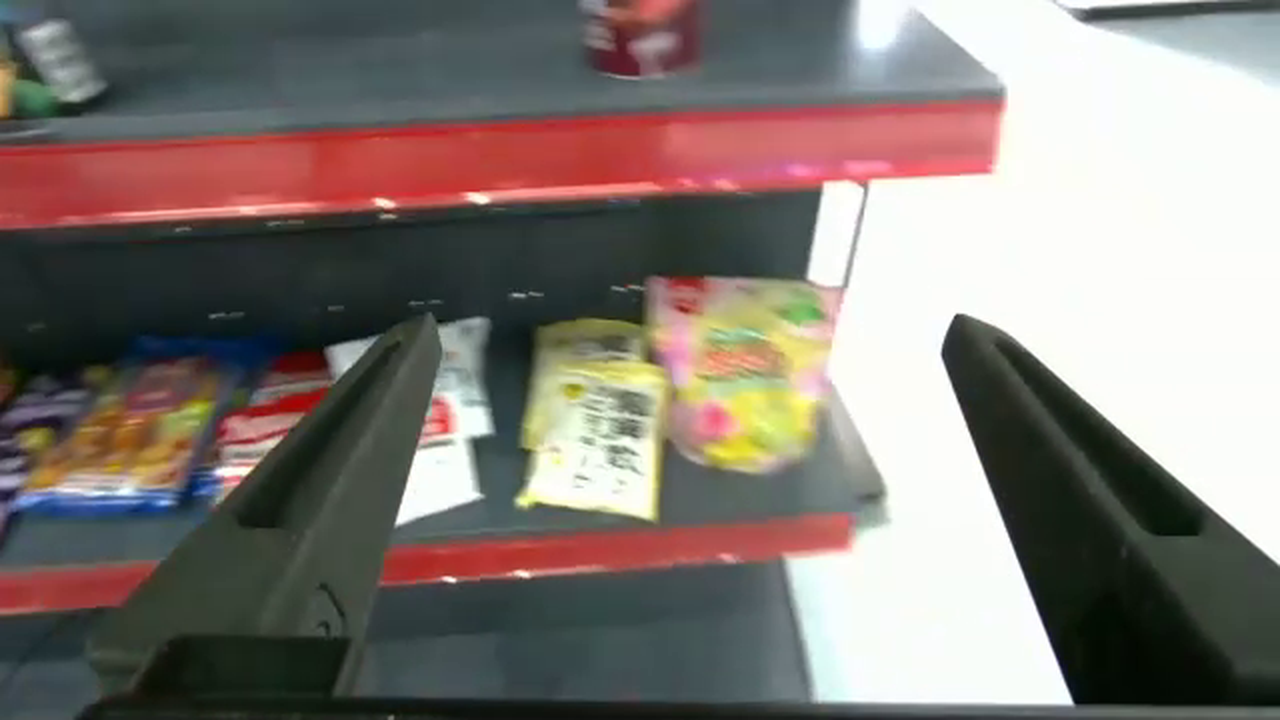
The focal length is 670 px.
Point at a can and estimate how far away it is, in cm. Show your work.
Pixel: (643, 39)
Endpoints: (585, 39), (699, 39)
Span in the image = 699 - 585 = 114 px
True span ≈ 6.2 cm
Depth = focal length · true span / span in the image = 670 · 6.2 / 114 = 36.4 cm
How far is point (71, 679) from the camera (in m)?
0.956
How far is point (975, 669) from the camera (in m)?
1.086
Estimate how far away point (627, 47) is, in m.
0.354
